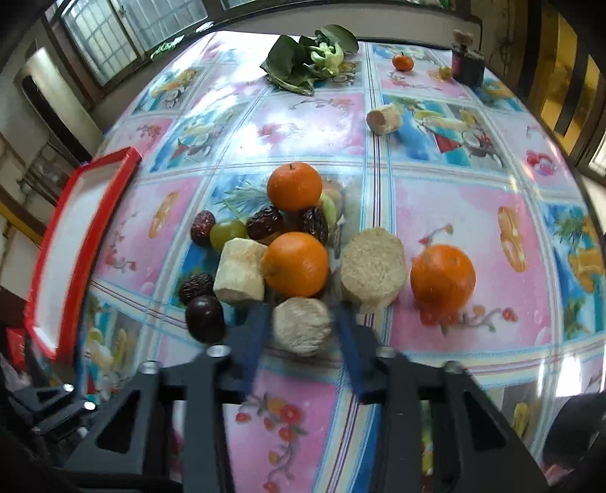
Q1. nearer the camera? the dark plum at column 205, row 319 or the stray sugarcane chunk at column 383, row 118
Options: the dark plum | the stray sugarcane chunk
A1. the dark plum

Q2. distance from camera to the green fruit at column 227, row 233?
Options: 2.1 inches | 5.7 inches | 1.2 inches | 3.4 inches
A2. 5.7 inches

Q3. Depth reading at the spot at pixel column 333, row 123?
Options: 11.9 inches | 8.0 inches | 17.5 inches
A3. 8.0 inches

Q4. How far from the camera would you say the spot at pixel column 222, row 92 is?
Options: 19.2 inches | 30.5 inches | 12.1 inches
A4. 12.1 inches

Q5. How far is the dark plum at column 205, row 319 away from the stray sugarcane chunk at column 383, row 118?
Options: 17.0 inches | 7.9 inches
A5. 7.9 inches

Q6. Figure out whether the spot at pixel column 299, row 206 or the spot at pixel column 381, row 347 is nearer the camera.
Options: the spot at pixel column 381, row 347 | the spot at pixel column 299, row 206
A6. the spot at pixel column 381, row 347

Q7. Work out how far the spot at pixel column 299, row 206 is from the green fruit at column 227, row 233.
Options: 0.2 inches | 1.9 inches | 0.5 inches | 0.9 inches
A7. 1.9 inches

